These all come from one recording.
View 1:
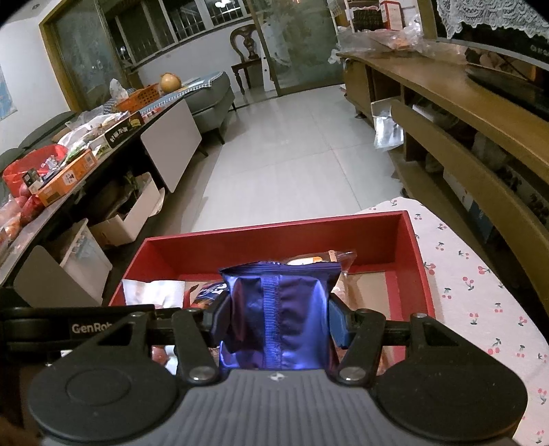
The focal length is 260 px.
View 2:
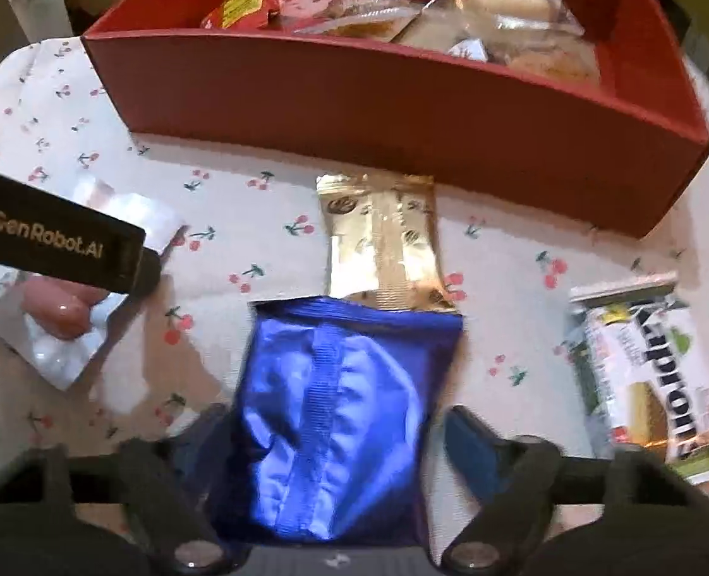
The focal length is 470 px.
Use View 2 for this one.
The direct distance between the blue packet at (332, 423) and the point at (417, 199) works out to 4.3 inches.
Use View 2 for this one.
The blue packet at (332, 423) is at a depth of 5.3 inches.
